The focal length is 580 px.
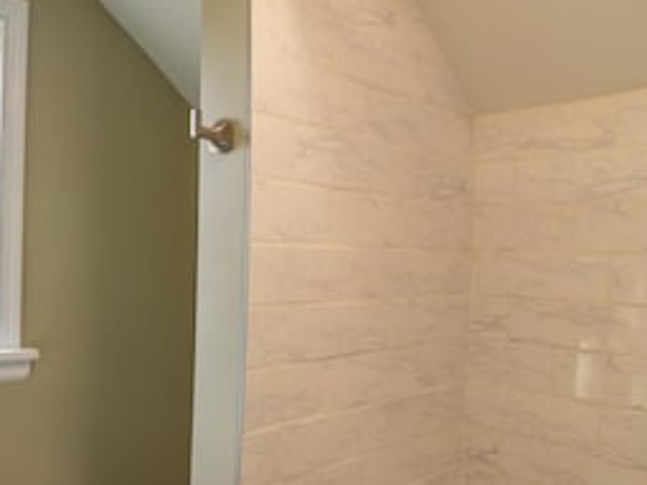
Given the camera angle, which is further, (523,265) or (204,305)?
(523,265)

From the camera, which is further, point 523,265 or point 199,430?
point 523,265

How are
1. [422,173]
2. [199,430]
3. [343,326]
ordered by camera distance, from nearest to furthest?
[199,430]
[343,326]
[422,173]

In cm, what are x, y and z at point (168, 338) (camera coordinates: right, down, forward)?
(-57, 35, 204)

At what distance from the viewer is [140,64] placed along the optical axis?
76.1 inches

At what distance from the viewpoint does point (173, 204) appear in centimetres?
205

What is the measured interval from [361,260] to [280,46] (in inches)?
20.1

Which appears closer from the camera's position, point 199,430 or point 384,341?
point 199,430

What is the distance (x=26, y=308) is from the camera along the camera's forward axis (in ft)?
5.33

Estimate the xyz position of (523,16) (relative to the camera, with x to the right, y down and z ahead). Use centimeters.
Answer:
(41, -51, 158)

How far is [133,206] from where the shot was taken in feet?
6.29

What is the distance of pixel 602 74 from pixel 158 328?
1420mm

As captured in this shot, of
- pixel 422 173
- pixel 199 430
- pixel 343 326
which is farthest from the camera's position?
pixel 422 173

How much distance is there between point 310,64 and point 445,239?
0.67 metres

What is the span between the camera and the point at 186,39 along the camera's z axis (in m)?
1.80

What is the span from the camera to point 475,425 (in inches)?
71.8

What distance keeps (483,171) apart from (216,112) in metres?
0.92

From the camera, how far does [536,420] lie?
5.69 feet

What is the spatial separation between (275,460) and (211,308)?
0.34 metres

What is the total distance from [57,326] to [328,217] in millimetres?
976

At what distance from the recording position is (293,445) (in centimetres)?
123

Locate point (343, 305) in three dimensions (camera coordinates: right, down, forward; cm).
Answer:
(2, 15, 137)

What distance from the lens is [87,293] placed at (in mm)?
1785
